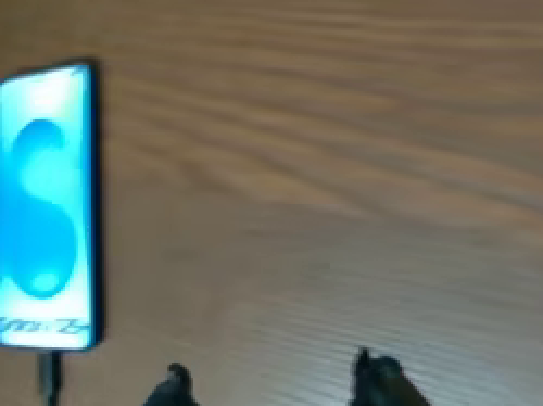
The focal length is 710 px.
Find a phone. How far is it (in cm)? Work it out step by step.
Position in the image: (51, 296)
Edge pixels: (46, 68), (50, 349)
Span in the image = sqrt((50 - 46)**2 + (349 - 68)**2) = 281 px
True span ~ 15.7 cm
Distance from the camera = focal length * true span / span in the image = 710 * 15.7 / 281 = 39.7 cm
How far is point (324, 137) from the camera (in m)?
0.328
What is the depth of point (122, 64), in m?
0.387
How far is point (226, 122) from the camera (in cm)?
35.4
